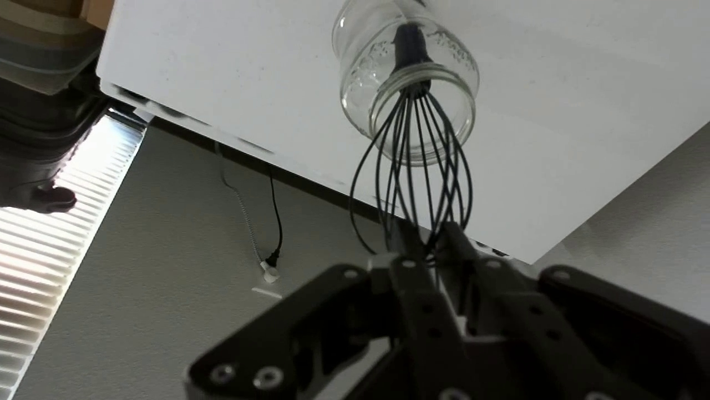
The Euclidean distance from the surface at 161,31 to the surface at 166,354 measures 543 millimeters.
From the camera's viewpoint, the closer of the surface at 161,31 and the surface at 114,228 is the surface at 161,31.
The surface at 302,314 appears at a camera distance of 101 millimeters.
